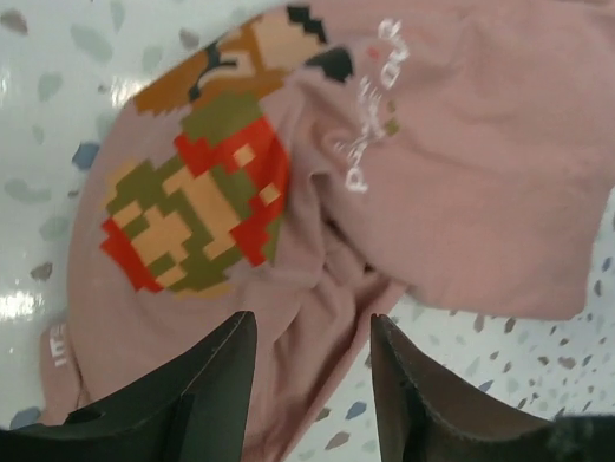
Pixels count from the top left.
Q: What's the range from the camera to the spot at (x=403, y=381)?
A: The depth is 0.087 metres.
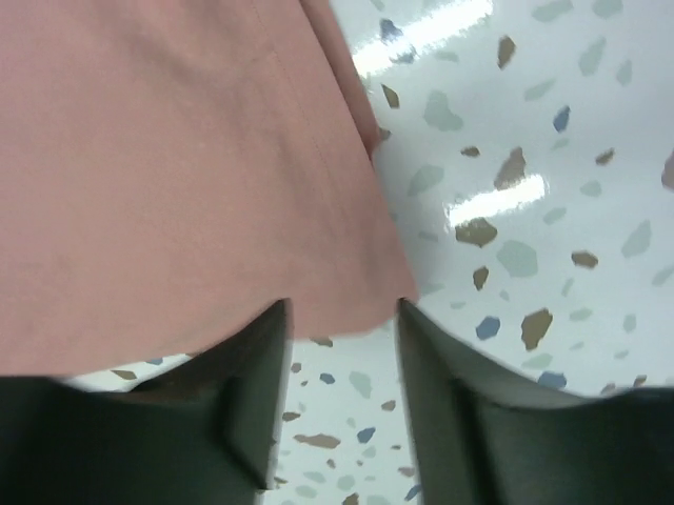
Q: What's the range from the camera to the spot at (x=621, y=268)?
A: The depth is 0.211 metres.
